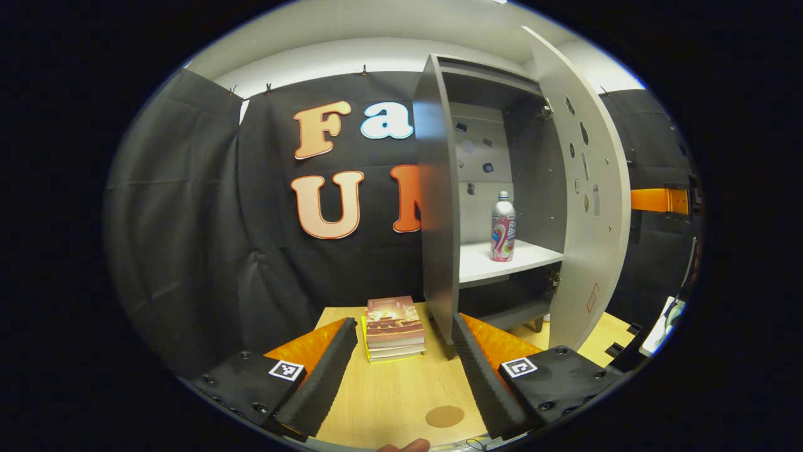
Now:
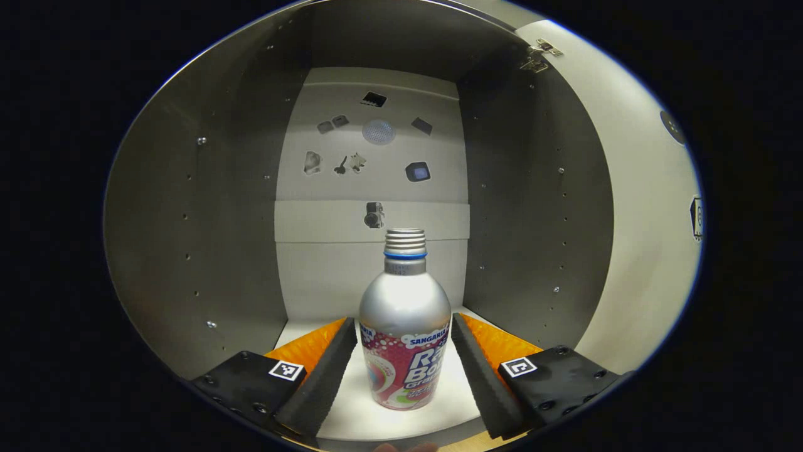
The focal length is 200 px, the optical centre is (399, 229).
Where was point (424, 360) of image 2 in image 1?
moved
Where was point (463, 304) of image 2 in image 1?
hidden
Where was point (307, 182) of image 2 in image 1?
hidden
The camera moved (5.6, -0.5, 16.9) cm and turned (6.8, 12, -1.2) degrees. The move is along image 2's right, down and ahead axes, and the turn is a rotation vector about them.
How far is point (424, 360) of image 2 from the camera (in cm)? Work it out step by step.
In image 1: it moved, so can't triangulate
Estimated depth ≈ 10.6 cm
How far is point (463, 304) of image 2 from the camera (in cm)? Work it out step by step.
In image 1: hidden, so can't triangulate
Estimated depth ≈ 38.7 cm
